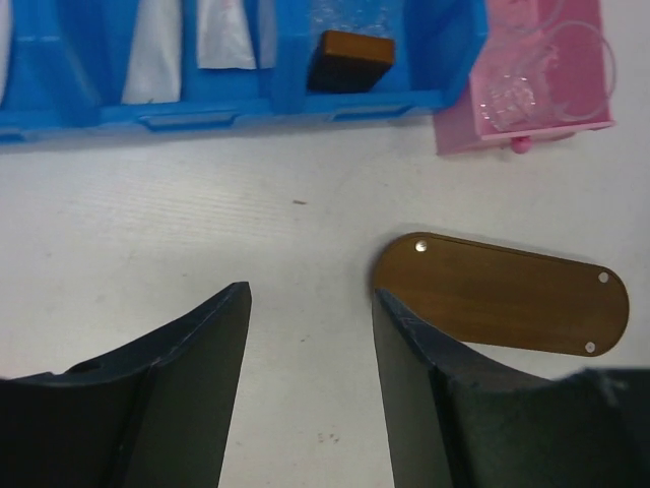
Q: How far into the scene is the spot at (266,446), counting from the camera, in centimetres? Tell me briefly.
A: The depth of the spot at (266,446) is 38.0 cm.
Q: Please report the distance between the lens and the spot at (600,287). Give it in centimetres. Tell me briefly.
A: From the lens, the spot at (600,287) is about 43.3 cm away.
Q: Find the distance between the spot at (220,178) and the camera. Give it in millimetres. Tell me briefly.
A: The spot at (220,178) is at a depth of 364 mm.
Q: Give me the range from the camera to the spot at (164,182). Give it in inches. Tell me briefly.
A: The spot at (164,182) is at a depth of 13.9 in.
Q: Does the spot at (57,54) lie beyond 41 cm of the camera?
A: No
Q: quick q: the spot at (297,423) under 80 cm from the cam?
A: Yes
